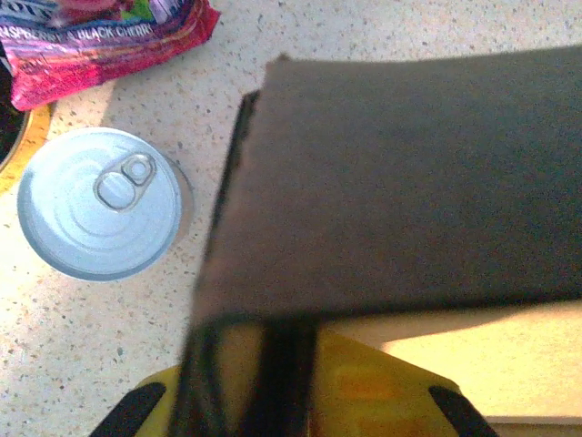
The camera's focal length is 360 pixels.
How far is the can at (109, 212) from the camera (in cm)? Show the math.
True size ≈ 7.4 cm
Opposite edges: (44, 146), (157, 260)
Size in pixels = √((157 − 44)² + (260 − 146)²) = 161 px
Depth = focal length × true size / size in pixels = 360 × 7.4 / 161 = 16.5 cm
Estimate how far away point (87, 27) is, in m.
0.19
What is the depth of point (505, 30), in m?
0.28
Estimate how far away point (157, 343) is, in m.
0.24
